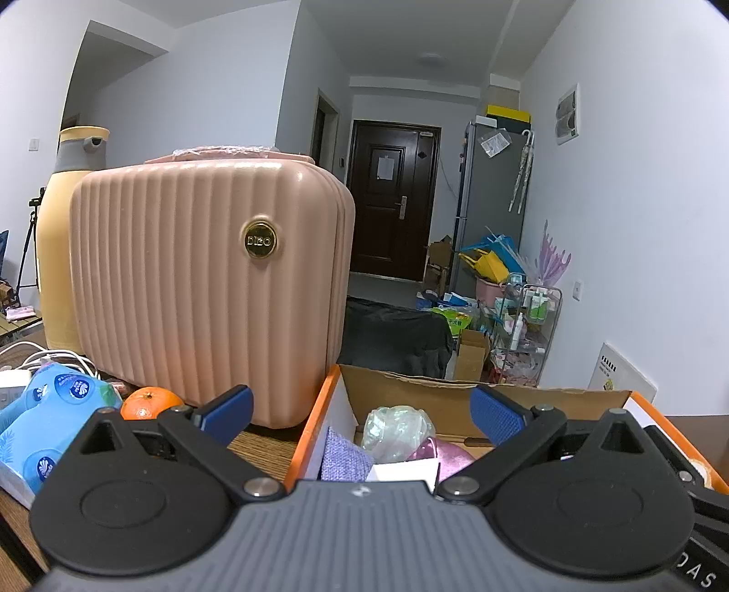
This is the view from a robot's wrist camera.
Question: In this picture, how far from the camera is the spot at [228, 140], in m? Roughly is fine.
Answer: Looks like 2.27 meters.

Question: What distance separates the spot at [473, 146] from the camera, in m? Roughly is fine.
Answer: The camera is 2.42 meters from the spot at [473, 146].

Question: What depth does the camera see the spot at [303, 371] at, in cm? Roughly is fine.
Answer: 26 centimeters or so.

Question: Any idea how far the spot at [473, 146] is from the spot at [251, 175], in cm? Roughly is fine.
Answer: 267 centimeters or so.

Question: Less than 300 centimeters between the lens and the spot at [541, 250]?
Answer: yep

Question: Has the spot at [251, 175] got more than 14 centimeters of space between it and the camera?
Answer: yep

